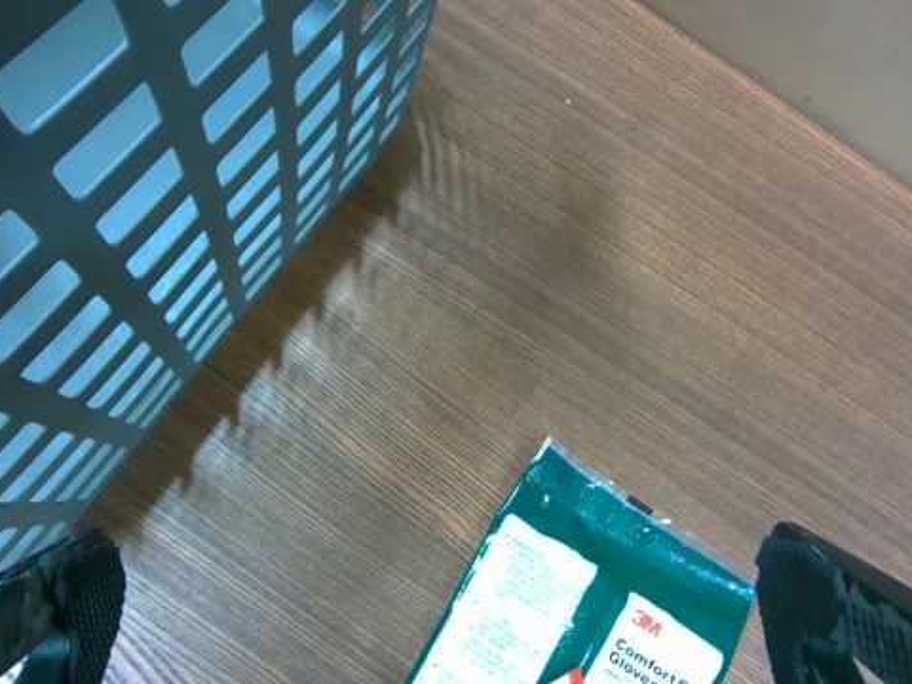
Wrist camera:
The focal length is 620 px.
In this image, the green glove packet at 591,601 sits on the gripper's right.
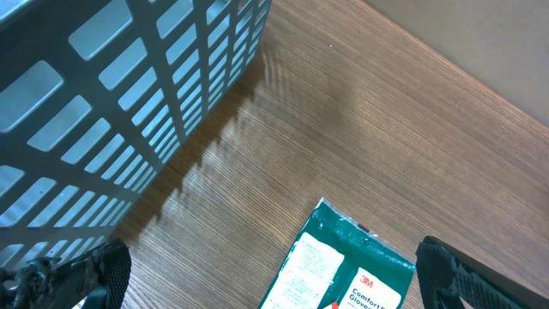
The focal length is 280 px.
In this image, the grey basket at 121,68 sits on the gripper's left.
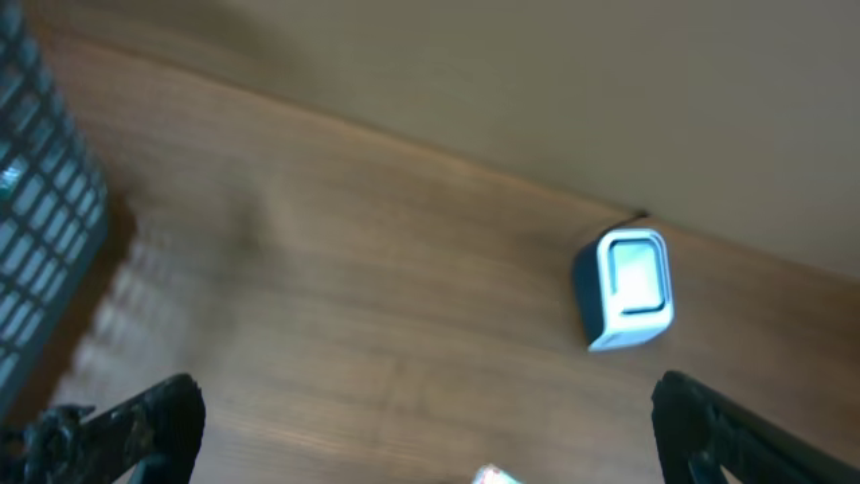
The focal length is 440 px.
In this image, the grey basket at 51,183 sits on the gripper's left.
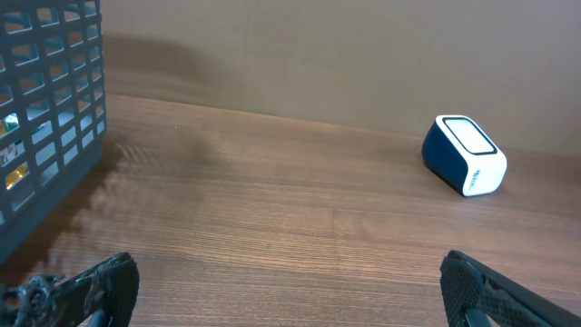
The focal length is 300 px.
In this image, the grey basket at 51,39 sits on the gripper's left.
